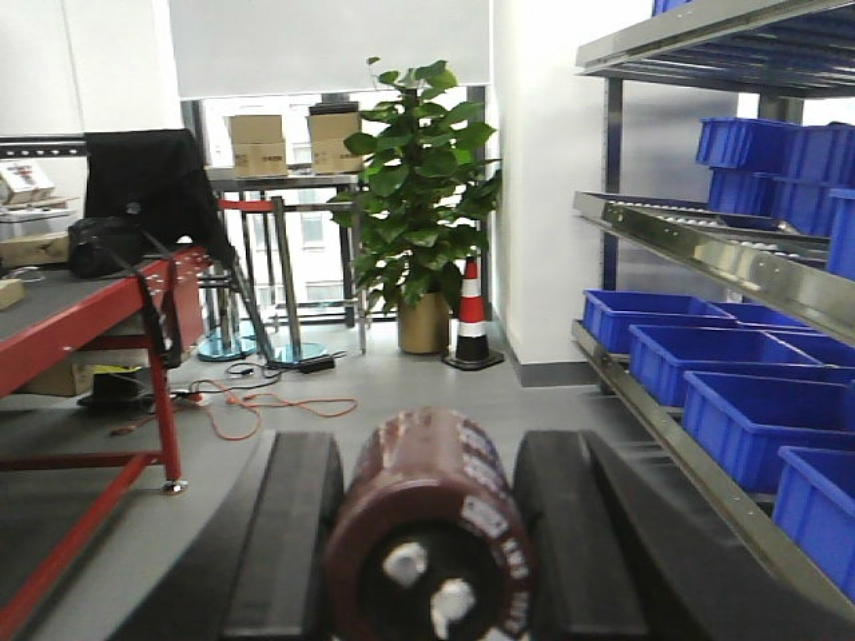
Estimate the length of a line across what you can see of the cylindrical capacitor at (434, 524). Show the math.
Real span ≈ 2.5 cm
Endpoints: (334, 524), (521, 524)
Span in pixels = 521 - 334 = 187 px
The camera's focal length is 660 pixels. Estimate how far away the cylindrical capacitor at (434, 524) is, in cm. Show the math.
Depth = focal length · real span / span in pixels = 660 · 2.5 / 187 = 8.8 cm
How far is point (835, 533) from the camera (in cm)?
116.2
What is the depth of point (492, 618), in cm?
8.6
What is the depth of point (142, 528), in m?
1.853
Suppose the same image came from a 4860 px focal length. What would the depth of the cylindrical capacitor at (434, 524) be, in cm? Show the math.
Depth = focal length · real span / span in pixels = 4860 · 2.5 / 187 = 65.0 cm
